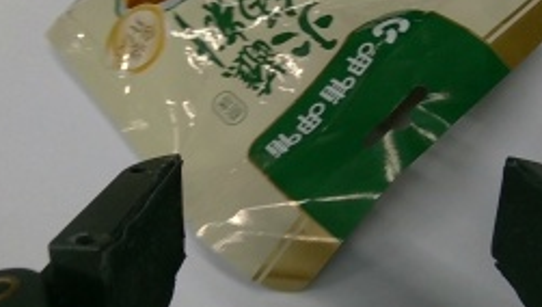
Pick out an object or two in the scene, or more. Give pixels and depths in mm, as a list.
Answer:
- pouch [301,74]: 163 mm

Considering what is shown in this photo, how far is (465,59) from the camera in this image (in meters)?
0.134

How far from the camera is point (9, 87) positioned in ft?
0.716

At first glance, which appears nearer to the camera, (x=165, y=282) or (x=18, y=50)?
(x=165, y=282)

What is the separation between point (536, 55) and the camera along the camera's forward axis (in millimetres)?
152

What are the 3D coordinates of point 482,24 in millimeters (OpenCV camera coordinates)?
(64, -39, 138)

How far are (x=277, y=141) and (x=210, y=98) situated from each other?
3.6 cm

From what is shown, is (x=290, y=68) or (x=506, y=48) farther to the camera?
(x=290, y=68)

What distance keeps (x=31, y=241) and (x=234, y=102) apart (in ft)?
0.298

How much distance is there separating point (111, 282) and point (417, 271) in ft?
0.308

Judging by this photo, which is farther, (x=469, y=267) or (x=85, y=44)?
(x=85, y=44)

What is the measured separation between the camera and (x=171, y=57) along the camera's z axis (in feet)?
0.596

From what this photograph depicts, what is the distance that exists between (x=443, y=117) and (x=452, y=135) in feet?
0.072

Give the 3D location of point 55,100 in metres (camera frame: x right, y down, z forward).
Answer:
(-0.092, -0.023, 0.205)

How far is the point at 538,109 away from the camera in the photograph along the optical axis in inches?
5.66

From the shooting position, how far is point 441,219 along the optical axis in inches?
5.40

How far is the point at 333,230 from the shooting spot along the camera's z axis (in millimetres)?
128

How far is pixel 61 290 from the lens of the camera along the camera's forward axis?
67 millimetres
